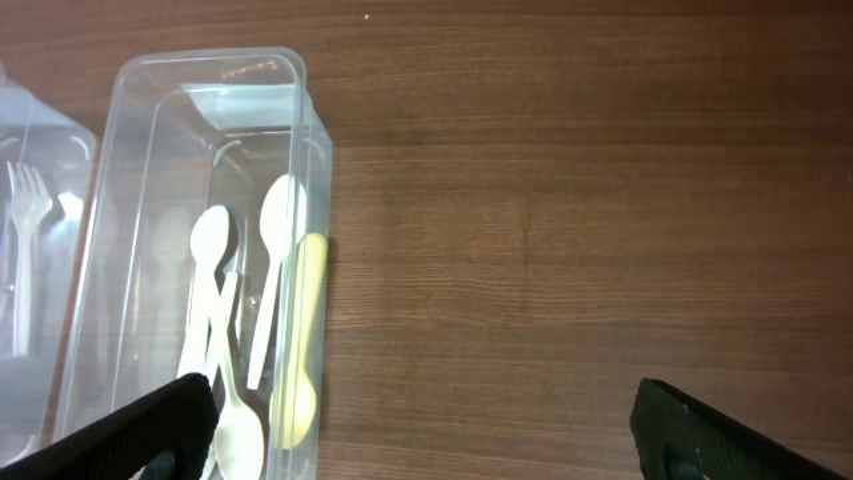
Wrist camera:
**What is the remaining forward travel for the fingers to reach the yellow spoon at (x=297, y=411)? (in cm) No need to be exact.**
The gripper's remaining advance to be level with the yellow spoon at (x=297, y=411) is 16 centimeters.

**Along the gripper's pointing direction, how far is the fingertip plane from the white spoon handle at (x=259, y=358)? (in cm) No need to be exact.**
The forward distance from the fingertips along the gripper's axis to the white spoon handle at (x=259, y=358) is 19 centimeters.

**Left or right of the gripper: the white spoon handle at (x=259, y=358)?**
To grasp the white spoon handle at (x=259, y=358), the jaws have to slide left.

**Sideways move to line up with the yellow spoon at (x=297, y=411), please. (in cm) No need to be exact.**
For the fingers to line up with the yellow spoon at (x=297, y=411), the hand should shift 9 centimeters to the left.

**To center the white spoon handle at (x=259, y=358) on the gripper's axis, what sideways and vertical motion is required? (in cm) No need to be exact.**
In gripper coordinates, pointing the fingers straight at the white spoon handle at (x=259, y=358) calls for a shift of 13 centimeters to the left and 15 centimeters down.

